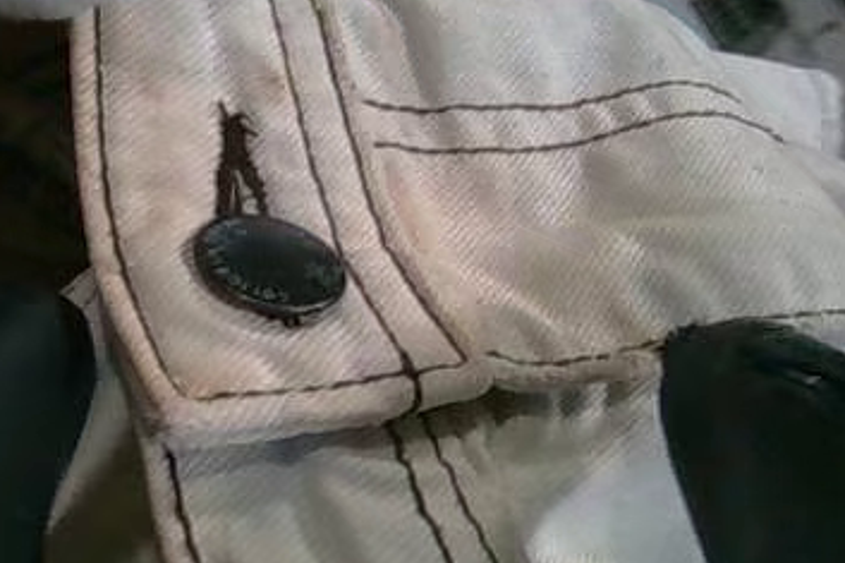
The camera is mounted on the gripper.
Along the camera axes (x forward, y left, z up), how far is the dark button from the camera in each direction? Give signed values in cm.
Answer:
(10.1, 0.3, 0.0)
